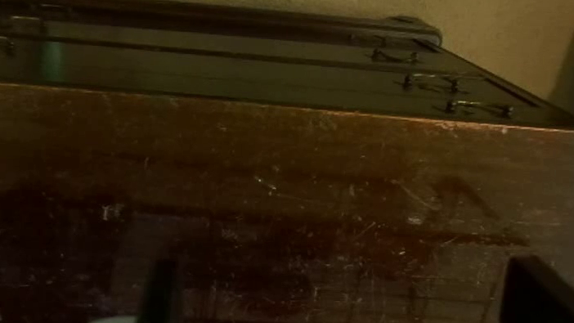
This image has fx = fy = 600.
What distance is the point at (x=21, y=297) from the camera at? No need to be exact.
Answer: about 60 centimeters
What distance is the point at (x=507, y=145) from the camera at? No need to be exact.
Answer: about 59 centimeters
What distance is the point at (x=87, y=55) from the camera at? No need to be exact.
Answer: about 69 centimeters
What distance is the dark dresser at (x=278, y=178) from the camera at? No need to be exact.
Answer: about 58 centimeters
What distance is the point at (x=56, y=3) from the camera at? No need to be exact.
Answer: about 110 centimeters
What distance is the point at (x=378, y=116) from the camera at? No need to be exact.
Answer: about 57 centimeters
